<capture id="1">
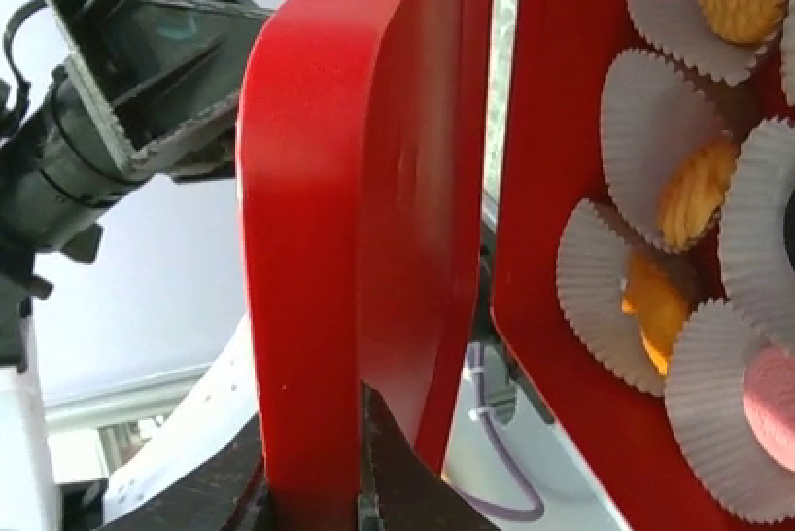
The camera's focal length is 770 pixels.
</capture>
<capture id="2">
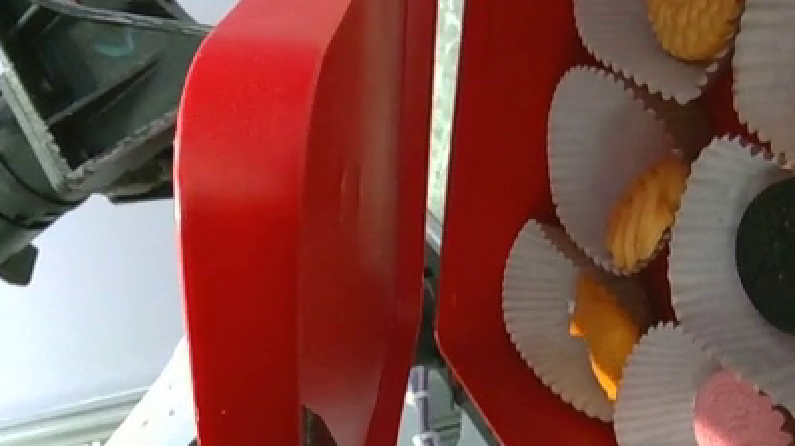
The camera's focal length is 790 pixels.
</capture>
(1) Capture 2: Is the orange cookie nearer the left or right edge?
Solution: right
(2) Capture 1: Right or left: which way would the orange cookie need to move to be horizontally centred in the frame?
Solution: left
